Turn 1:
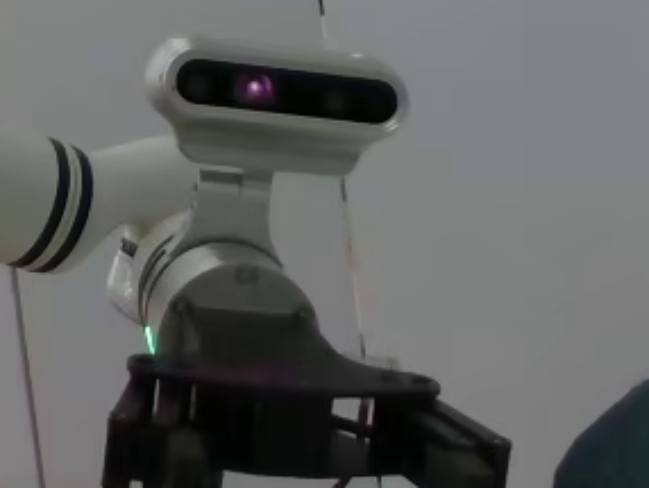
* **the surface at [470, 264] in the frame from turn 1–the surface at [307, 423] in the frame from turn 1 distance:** 3.3 ft
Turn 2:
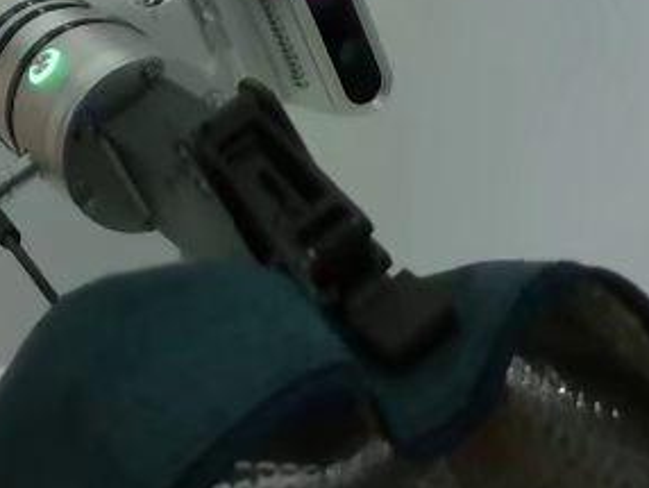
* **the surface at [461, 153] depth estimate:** 3.1 ft
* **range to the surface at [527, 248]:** 2.9 ft
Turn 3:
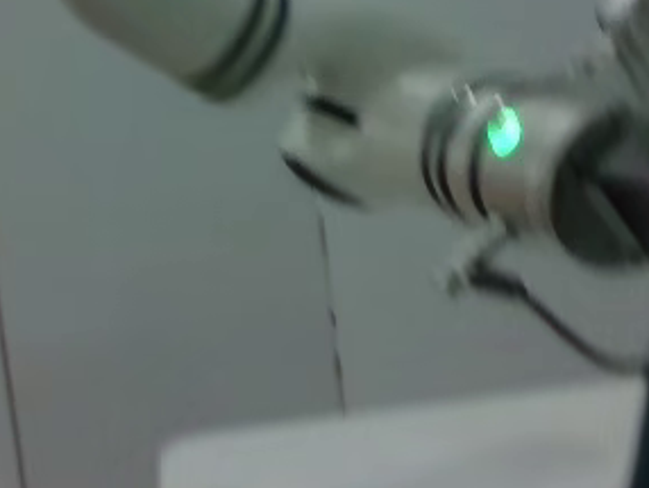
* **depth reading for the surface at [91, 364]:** 5.8 ft
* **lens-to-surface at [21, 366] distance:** 5.8 ft
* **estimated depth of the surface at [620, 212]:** 1.3 ft
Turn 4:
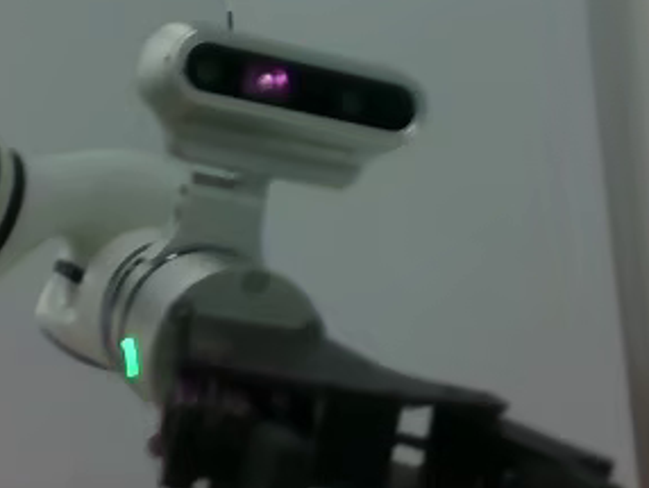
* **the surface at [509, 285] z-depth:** 4.7 ft
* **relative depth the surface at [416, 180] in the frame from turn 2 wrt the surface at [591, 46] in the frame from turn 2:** 0.7 ft
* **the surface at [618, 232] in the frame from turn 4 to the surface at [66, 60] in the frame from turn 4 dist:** 2.0 ft
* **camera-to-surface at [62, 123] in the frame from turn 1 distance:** 5.1 ft
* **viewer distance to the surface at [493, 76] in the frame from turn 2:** 3.0 ft
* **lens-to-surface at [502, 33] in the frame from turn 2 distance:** 2.9 ft
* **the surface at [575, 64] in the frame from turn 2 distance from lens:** 2.7 ft
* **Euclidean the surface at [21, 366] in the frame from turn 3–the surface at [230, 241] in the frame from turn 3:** 1.0 ft
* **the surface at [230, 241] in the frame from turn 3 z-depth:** 5.6 ft
